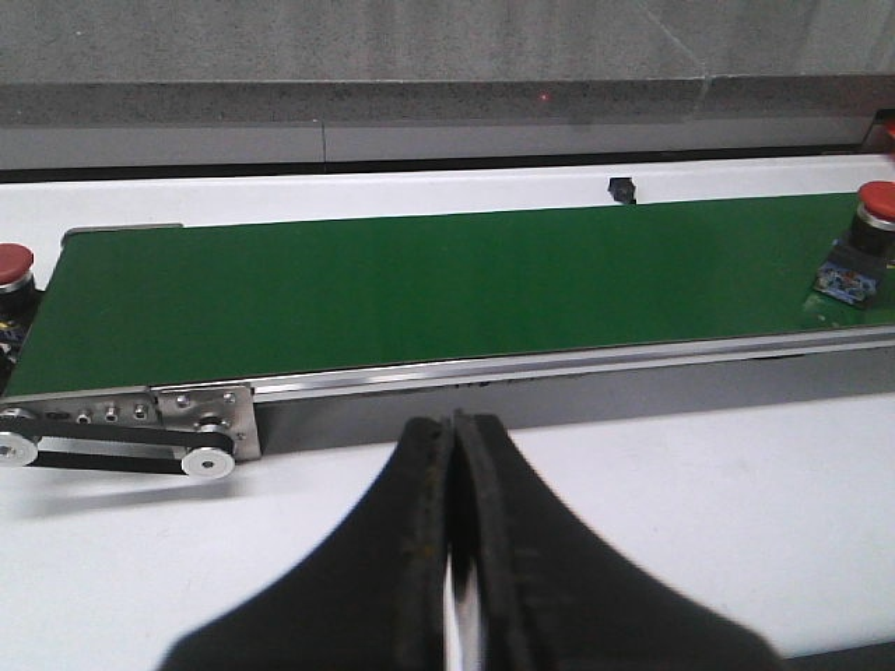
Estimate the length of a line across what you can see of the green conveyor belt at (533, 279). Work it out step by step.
Actual size ≈ 51.7 cm
Edge pixels: (38, 315), (822, 259)
Size in pixels = √((822 - 38)² + (315 - 259)²) = 786 px
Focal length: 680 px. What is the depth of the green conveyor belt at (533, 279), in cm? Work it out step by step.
Depth = focal length × actual size / size in pixels = 680 × 51.7 / 786 = 44.7 cm
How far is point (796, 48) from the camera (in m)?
0.731
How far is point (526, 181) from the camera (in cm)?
68.5
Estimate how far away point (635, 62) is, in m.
0.678
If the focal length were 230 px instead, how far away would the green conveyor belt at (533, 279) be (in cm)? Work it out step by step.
Depth = focal length × actual size / size in pixels = 230 × 51.7 / 786 = 15.1 cm
